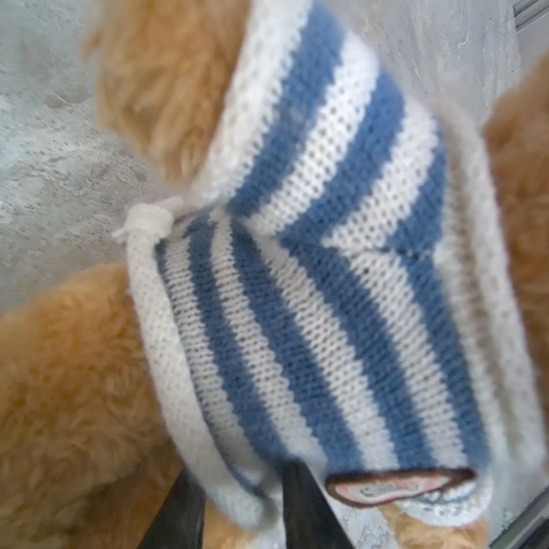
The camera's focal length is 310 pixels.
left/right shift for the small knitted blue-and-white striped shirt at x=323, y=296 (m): 0.02 to the right
